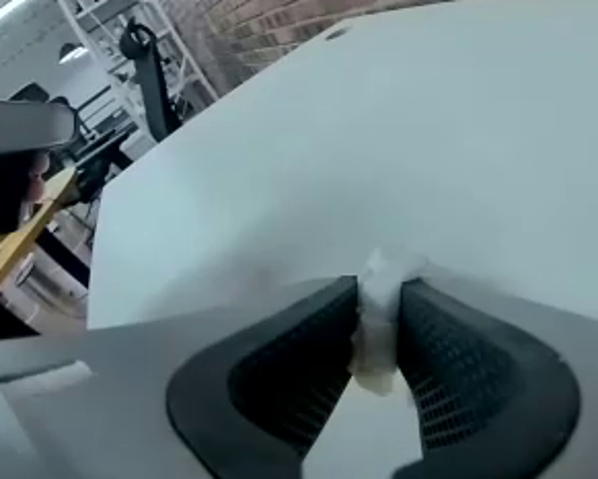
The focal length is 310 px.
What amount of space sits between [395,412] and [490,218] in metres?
0.095

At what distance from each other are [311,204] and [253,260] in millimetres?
53

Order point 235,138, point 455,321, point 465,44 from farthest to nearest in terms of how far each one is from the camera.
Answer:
1. point 235,138
2. point 465,44
3. point 455,321

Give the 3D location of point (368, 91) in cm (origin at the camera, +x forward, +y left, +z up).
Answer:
(27.8, -6.7, 14.6)

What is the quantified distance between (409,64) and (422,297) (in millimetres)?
276

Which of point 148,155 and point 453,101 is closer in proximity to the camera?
point 453,101

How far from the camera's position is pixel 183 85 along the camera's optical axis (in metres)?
2.292

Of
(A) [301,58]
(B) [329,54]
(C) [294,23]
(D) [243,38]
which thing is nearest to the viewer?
(B) [329,54]

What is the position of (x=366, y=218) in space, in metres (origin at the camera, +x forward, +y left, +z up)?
(0.181, -0.039, 0.011)

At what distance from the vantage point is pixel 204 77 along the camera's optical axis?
222.2 cm

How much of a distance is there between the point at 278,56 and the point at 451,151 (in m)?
1.044

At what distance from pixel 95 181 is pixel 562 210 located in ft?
8.239

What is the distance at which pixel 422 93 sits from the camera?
8.97 inches

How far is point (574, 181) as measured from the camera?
0.112 meters

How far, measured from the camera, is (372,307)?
0.367 feet

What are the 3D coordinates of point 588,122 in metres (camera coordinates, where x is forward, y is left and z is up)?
(0.119, -0.165, 0.055)

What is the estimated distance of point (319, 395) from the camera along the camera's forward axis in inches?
4.06

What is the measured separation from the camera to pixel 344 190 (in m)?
0.207

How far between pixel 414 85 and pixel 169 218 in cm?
27.2

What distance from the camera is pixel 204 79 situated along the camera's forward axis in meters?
2.223

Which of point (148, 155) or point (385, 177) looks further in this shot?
point (148, 155)

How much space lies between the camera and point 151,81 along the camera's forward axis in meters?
1.298
